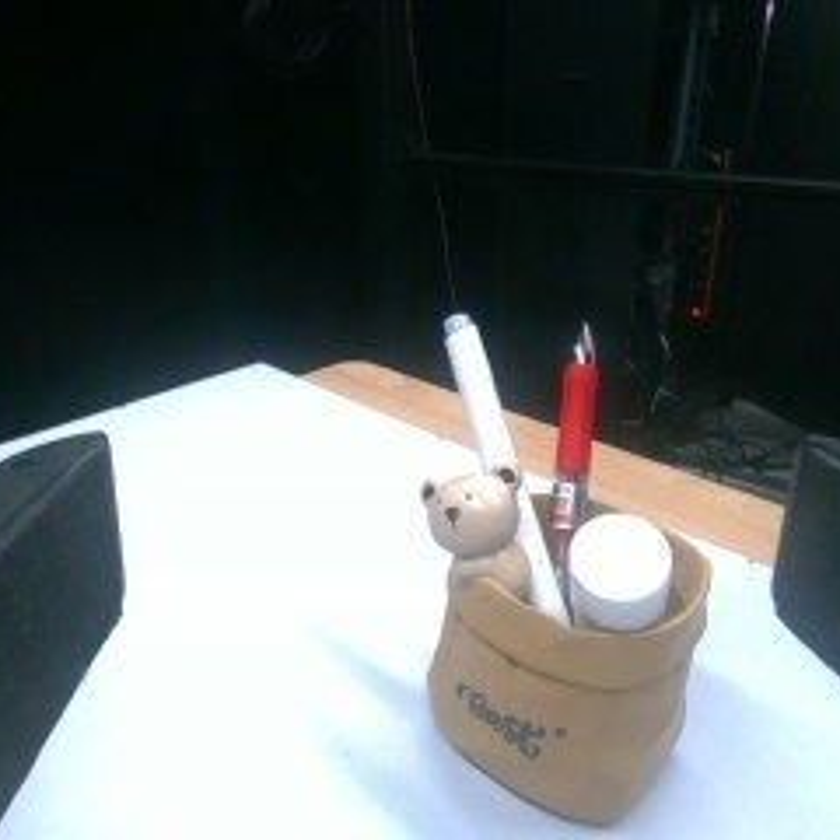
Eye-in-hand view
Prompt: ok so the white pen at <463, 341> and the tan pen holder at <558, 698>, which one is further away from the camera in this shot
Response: The white pen.

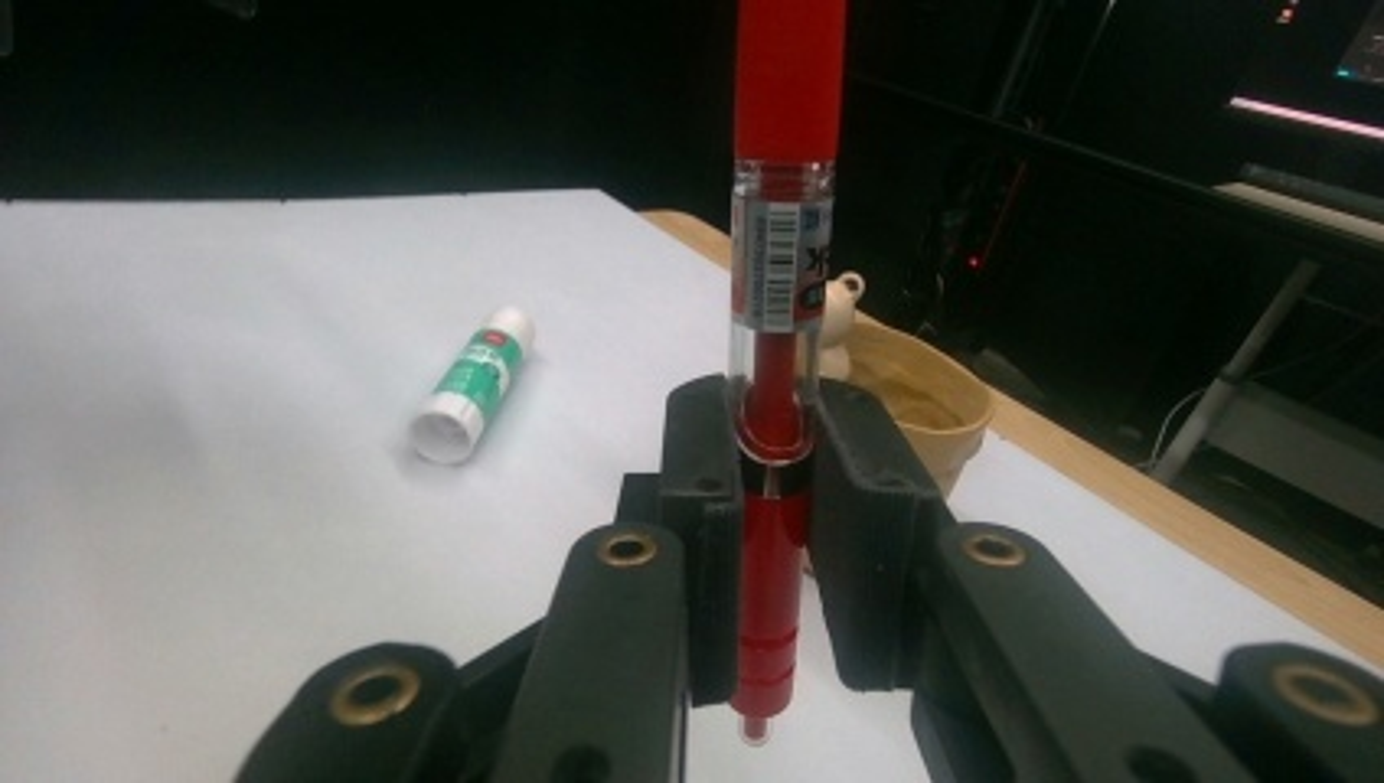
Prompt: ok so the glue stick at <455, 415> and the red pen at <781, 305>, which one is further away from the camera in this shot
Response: The glue stick.

